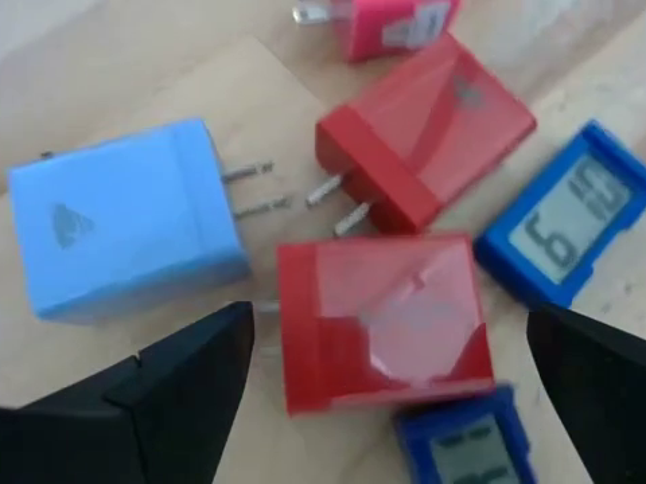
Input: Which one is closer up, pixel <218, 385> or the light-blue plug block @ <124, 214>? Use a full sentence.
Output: Looking at pixel <218, 385> and the light-blue plug block @ <124, 214>, what sits nearer the lens is pixel <218, 385>.
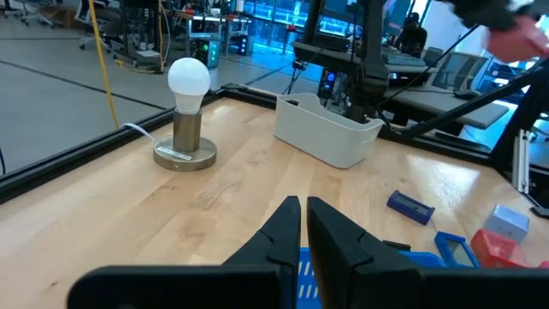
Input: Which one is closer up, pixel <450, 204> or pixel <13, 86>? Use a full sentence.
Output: Looking at pixel <450, 204> and pixel <13, 86>, what sits nearer the lens is pixel <450, 204>.
